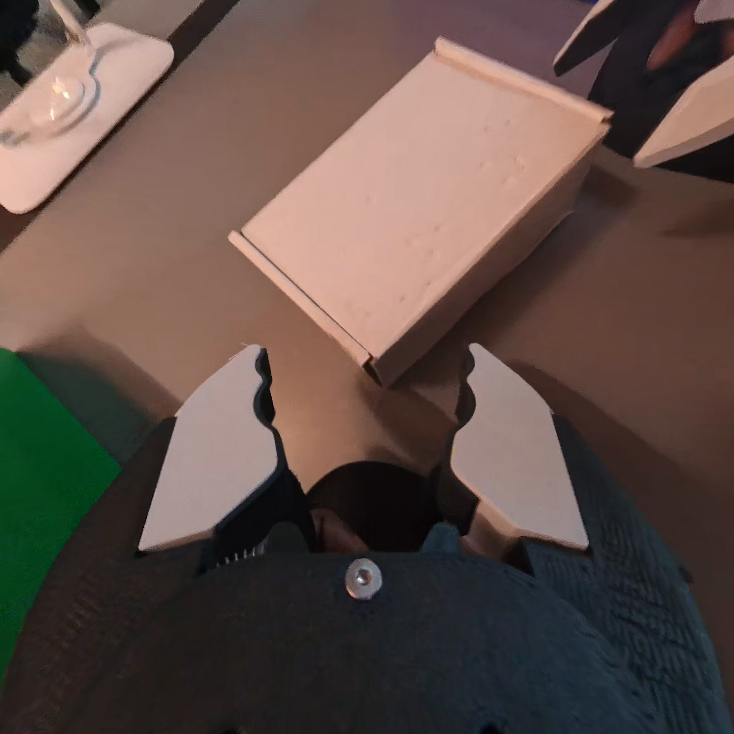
Estimate the camera's range to point [662, 130].
A) 11.3 cm
B) 5.5 cm
C) 23.5 cm
Answer: A
Give me the range from the camera to point [707, 513].
A) 8.6 cm
B) 13.3 cm
C) 3.6 cm
D) 5.6 cm
Answer: B
Pick the farther one: point [296, 326] or point [28, 0].
A) point [28, 0]
B) point [296, 326]
Answer: A
So which is further, point [85, 422] or point [558, 713]?
A) point [85, 422]
B) point [558, 713]
Answer: A
What's the distance to point [289, 175] from the camera position?
A) 14.9 cm
B) 37.7 cm
C) 23.7 cm
Answer: C
How long would a straight line from point [296, 326] to point [289, 175] be?
A) 12.7 cm
B) 5.8 cm
C) 28.0 cm
Answer: A
